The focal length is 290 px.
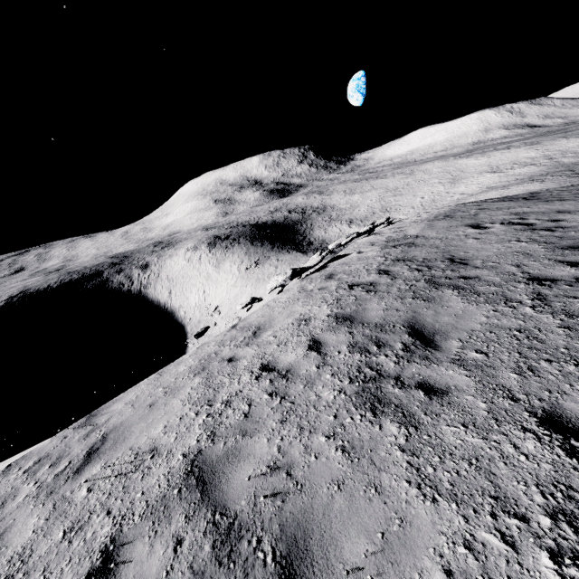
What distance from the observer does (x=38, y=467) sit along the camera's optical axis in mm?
4844

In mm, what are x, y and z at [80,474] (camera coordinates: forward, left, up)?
(4281, 3084, -2736)

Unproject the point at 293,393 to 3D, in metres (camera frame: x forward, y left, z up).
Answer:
(4.54, -0.06, -1.62)

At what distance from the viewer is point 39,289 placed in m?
73.5

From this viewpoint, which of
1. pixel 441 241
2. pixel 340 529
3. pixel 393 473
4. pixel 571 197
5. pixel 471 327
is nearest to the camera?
pixel 340 529

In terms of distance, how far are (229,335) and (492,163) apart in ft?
306

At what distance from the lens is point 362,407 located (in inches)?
153

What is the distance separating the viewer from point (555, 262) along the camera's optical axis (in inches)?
254

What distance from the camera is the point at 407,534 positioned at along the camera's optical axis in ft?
8.04

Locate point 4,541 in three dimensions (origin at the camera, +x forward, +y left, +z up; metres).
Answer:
(3.53, 3.47, -3.07)

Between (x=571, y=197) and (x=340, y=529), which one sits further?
(x=571, y=197)

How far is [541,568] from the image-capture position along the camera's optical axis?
2059mm

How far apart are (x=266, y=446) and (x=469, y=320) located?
13.4 ft

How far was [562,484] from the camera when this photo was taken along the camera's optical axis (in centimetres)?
250

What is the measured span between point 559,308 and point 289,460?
5.03 meters

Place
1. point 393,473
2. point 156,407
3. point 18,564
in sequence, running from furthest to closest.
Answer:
point 156,407 → point 18,564 → point 393,473

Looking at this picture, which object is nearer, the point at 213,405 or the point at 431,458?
the point at 431,458

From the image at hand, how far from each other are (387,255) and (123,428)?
359 inches

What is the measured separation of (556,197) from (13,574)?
18.4 meters

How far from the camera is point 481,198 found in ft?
164

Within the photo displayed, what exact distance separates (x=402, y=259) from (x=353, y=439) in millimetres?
7232

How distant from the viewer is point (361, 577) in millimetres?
2262

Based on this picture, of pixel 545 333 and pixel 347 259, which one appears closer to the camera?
pixel 545 333
